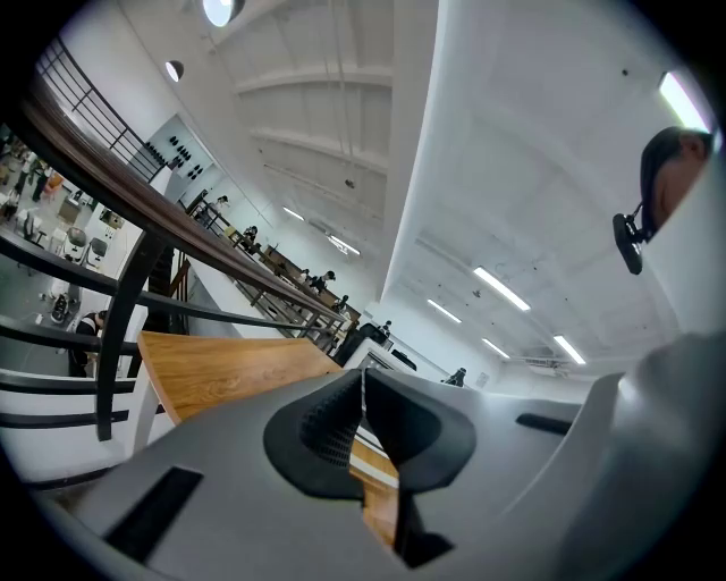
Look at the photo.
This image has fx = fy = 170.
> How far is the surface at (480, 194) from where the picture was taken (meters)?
2.012
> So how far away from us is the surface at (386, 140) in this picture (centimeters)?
223.1
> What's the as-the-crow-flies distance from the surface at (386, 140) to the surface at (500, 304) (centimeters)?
427.9
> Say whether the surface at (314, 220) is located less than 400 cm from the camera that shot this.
no
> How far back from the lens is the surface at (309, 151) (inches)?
126.2
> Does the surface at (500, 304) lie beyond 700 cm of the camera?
no
